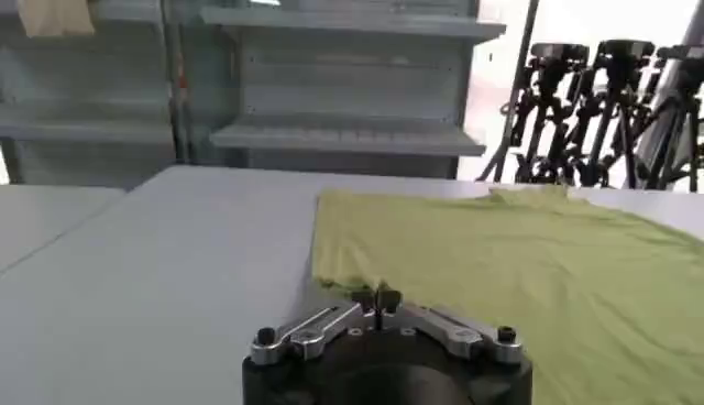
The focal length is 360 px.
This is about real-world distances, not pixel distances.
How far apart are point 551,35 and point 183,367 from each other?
1.86 m

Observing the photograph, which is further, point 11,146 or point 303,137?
point 11,146

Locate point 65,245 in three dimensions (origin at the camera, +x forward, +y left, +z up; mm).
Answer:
(409, 327, -44)

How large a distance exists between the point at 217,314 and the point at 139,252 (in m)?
0.15

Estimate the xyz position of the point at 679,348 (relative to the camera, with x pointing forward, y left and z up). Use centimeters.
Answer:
(30.9, -27.8, -12.1)

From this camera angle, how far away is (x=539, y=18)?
1.54m

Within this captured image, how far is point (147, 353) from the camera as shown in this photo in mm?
278

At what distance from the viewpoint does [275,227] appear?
479 millimetres

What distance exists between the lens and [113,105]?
1.45 metres

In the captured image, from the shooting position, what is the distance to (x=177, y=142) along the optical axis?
1.06 meters

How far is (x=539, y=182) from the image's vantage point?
1.32m

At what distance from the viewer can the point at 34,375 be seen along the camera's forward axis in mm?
255

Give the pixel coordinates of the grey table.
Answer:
(155, 275)

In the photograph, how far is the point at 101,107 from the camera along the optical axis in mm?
1406

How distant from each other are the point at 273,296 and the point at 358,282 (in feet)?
0.28

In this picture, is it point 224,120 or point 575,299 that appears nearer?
point 575,299

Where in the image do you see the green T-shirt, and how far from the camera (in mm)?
(517, 258), 433 mm

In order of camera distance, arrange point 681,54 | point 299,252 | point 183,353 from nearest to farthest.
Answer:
1. point 183,353
2. point 299,252
3. point 681,54

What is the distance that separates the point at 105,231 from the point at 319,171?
1119 millimetres
